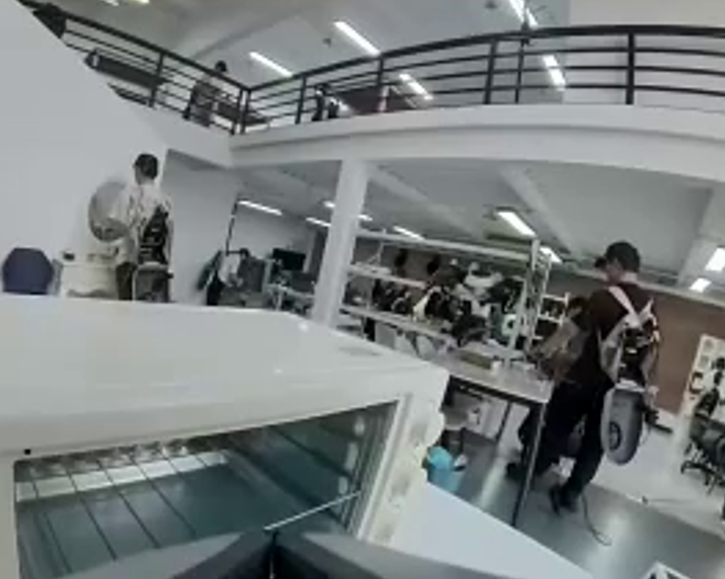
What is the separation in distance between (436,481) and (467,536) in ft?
4.719

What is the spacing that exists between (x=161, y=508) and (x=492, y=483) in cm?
290.8

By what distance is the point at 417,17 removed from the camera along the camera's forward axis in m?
6.354

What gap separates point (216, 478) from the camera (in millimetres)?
445

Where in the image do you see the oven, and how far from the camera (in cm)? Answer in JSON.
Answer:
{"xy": [183, 434], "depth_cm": 19.2}

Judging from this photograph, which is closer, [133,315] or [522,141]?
[133,315]

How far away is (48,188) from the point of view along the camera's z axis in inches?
113.86

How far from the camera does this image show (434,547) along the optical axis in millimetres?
539

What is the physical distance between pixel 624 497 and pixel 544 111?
3.347 meters

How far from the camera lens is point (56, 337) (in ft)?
0.745

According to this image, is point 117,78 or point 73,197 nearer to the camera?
point 73,197

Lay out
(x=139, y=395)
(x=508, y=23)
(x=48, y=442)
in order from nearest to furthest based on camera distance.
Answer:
(x=48, y=442) → (x=139, y=395) → (x=508, y=23)

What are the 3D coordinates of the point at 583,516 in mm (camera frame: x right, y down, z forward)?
(1692, 1601, 2749)

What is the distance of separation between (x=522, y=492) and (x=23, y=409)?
2.187 m

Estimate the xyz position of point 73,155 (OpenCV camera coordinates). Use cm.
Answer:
(-246.5, -125.8, 303.1)

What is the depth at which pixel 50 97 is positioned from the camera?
9.077 feet

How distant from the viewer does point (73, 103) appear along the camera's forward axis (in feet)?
9.654

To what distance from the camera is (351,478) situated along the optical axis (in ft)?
1.298
